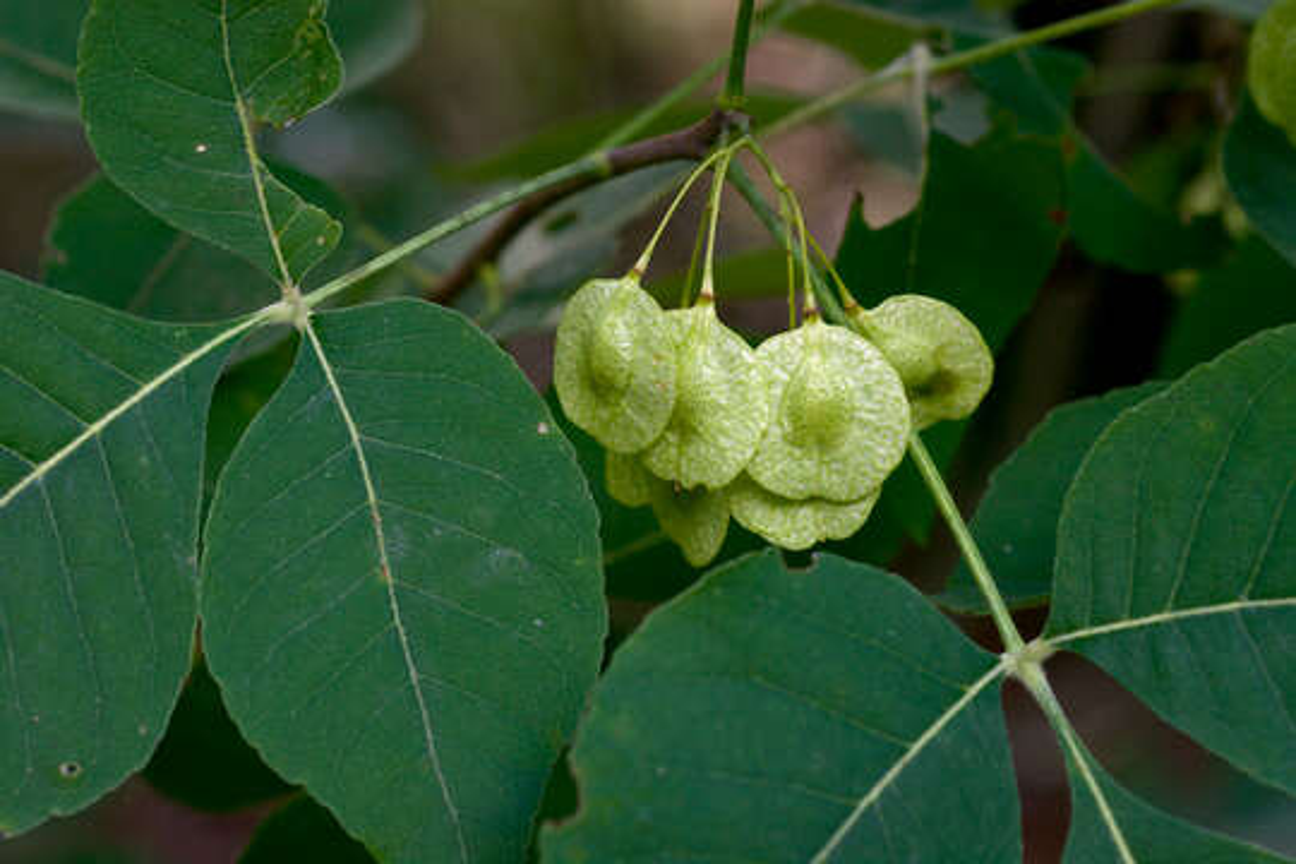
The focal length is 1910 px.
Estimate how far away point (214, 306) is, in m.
0.302
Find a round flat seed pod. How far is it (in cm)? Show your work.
Pixel: (709, 404)
Endpoints: (704, 486), (714, 308)
Apparent size = √((714 - 704)² + (486 - 308)²) = 178 px
Actual size ≈ 2.0 cm
Distance from the camera = focal length · actual size / apparent size = 1910 · 2.0 / 178 = 21.5 cm
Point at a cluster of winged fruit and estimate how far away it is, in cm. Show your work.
Pixel: (757, 411)
Endpoints: (570, 411), (978, 402)
Apparent size = √((978 - 570)² + (411 - 402)²) = 408 px
Actual size ≈ 4.7 cm
Distance from the camera = focal length · actual size / apparent size = 1910 · 4.7 / 408 = 22.0 cm
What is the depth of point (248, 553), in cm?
20.4
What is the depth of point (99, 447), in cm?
21.1
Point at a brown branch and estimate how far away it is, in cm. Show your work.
Pixel: (594, 176)
Endpoints: (426, 294), (733, 111)
Apparent size = √((733 - 426)² + (294 - 111)²) = 357 px
Actual size ≈ 4.5 cm
Distance from the camera = focal length · actual size / apparent size = 1910 · 4.5 / 357 = 24.1 cm
